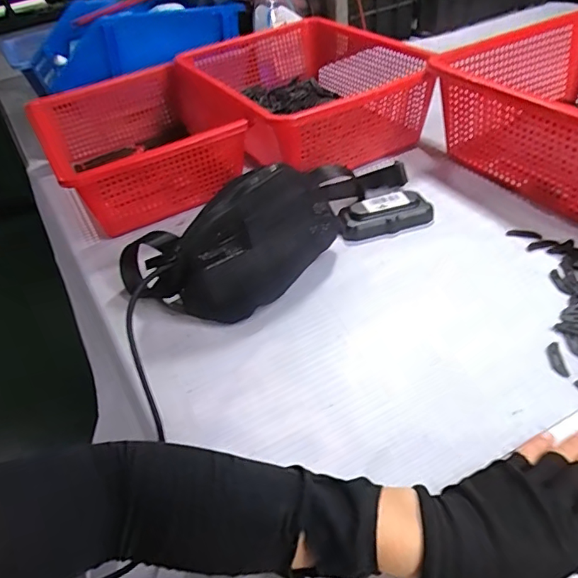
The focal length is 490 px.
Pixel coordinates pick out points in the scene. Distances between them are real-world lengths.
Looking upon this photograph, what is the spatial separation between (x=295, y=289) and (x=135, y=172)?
0.236m

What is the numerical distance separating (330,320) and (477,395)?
0.147 meters

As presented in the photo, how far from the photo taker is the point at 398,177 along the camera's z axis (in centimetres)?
63.8

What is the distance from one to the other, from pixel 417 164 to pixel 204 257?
376 millimetres

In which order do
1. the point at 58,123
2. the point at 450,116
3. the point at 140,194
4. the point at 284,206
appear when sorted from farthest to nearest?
the point at 58,123, the point at 450,116, the point at 140,194, the point at 284,206

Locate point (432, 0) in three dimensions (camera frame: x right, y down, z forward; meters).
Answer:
(0.356, -0.712, 1.216)

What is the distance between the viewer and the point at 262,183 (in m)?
0.491

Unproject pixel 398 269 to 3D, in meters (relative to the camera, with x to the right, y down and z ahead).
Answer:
(0.118, -0.021, 0.528)

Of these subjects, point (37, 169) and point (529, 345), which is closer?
point (529, 345)

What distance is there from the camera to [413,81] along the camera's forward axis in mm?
635

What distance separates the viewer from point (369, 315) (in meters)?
0.477

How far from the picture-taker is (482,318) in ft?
1.510

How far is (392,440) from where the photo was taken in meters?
0.374

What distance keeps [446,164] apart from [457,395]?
0.397 meters

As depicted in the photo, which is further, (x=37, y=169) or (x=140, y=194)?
(x=37, y=169)

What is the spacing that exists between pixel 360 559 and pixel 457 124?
604 mm

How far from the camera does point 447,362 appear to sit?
428 millimetres

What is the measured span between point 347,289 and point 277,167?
145mm

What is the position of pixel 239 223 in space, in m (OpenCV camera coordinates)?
(-0.047, -0.062, 0.469)

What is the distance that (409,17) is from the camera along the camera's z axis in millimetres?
1174

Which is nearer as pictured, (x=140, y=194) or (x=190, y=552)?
(x=190, y=552)

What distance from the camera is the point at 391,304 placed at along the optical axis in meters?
0.487

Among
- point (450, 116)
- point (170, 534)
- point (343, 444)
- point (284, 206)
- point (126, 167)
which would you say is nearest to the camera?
point (170, 534)
